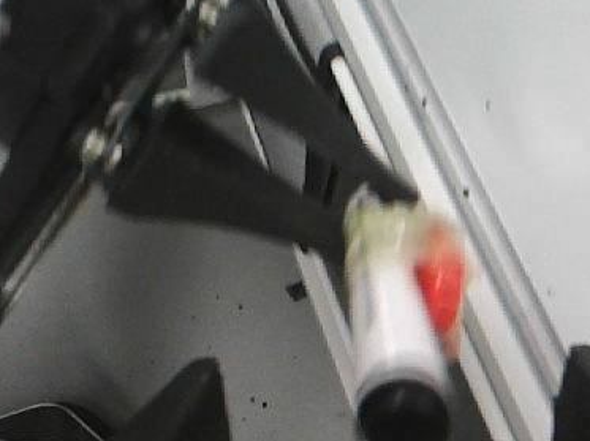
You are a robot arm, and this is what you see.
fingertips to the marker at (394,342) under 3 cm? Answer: yes
